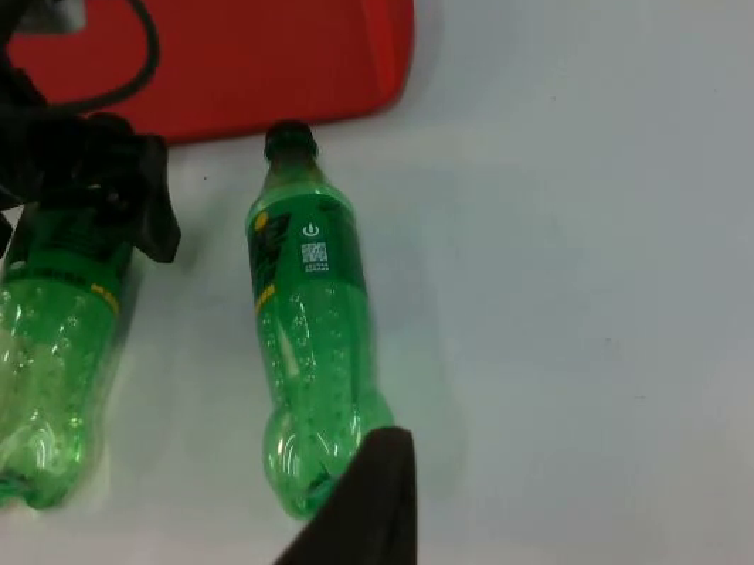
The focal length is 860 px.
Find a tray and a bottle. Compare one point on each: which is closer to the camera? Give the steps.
Tray: pixel (281, 13), depth ≈ 65.5 cm
Bottle: pixel (313, 323), depth ≈ 40.8 cm
Compare the depths: 40.8 < 65.5
Closer to the camera: bottle
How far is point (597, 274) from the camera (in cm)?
49.1
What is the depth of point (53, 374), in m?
0.41
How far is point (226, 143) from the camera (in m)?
0.57
